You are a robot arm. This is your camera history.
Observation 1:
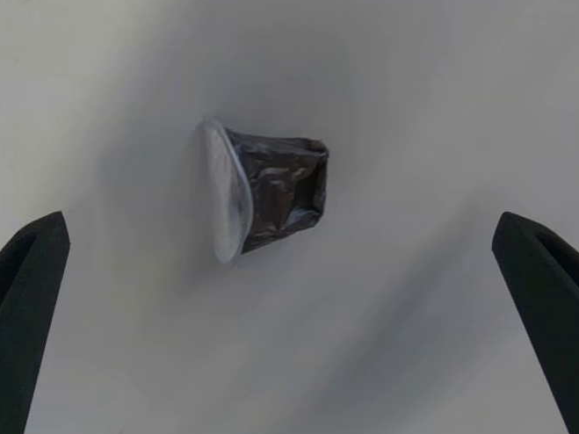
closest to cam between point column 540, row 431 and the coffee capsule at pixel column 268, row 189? the coffee capsule at pixel column 268, row 189
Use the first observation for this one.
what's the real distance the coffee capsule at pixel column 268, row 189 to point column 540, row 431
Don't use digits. thirteen centimetres
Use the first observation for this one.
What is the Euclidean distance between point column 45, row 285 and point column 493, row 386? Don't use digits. fourteen centimetres
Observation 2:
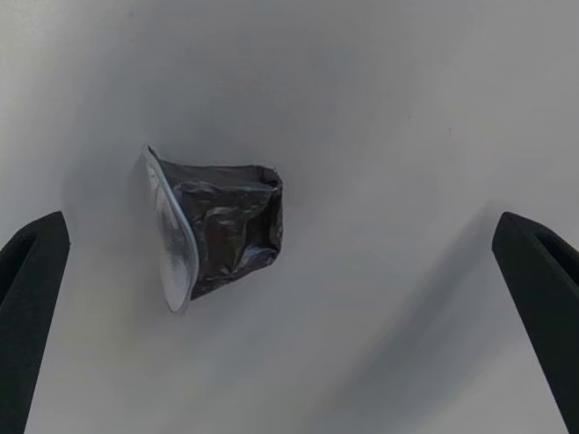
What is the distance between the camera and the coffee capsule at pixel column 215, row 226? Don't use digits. eleven centimetres
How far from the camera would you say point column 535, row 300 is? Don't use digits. eleven centimetres
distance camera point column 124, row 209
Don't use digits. thirteen centimetres
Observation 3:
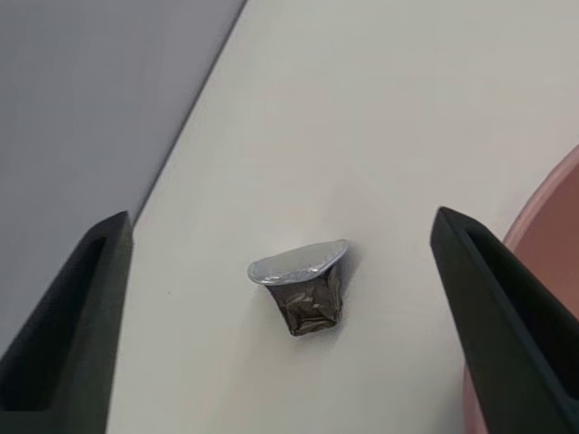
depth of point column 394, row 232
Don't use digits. twenty-one centimetres
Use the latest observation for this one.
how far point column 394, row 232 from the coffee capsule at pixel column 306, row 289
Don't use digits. four centimetres
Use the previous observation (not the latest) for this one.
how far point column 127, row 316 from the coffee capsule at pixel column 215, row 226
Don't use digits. five centimetres
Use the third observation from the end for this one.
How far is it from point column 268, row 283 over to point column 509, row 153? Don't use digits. seven centimetres
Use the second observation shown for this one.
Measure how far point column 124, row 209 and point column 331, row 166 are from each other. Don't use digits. five centimetres
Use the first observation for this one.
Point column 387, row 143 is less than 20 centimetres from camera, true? yes
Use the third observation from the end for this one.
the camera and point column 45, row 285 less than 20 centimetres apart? yes
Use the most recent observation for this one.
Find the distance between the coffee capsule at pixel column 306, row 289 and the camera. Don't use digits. nineteen centimetres
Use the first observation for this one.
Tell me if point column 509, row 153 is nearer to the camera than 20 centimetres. yes
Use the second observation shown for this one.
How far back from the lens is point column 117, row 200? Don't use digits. thirteen centimetres
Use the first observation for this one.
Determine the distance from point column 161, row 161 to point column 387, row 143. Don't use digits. six centimetres
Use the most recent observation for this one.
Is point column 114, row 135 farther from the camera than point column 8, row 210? yes
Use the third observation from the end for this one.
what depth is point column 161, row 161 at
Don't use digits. fourteen centimetres
